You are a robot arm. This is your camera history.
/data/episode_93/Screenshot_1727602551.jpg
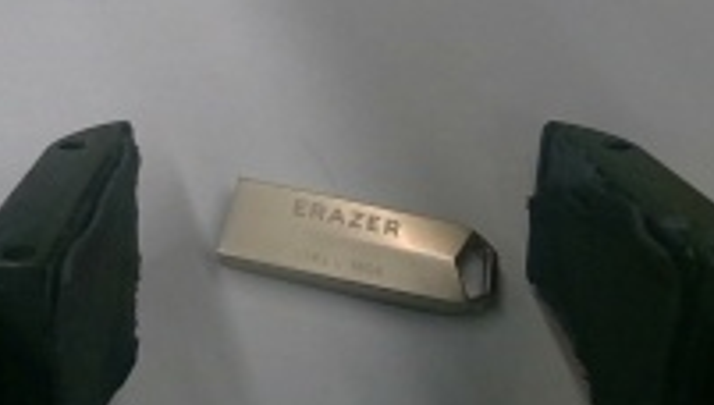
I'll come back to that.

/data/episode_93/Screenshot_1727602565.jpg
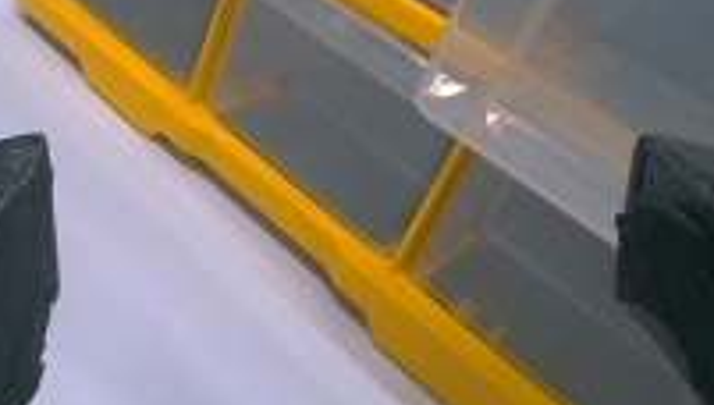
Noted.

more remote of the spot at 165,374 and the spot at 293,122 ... The spot at 293,122
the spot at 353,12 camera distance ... 279 millimeters
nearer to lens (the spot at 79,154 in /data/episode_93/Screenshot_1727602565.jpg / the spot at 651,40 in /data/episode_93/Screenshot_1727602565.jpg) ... The spot at 651,40 in /data/episode_93/Screenshot_1727602565.jpg
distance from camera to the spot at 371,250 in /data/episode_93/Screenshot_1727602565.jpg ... 307 millimeters
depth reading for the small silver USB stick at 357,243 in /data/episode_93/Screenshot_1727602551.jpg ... 111 millimeters
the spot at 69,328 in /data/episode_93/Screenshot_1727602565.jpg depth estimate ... 249 millimeters
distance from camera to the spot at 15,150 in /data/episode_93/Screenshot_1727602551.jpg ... 112 millimeters
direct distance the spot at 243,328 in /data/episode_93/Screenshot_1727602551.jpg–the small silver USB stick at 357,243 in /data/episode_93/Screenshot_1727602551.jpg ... 20 millimeters
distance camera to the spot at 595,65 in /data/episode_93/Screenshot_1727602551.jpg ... 133 millimeters
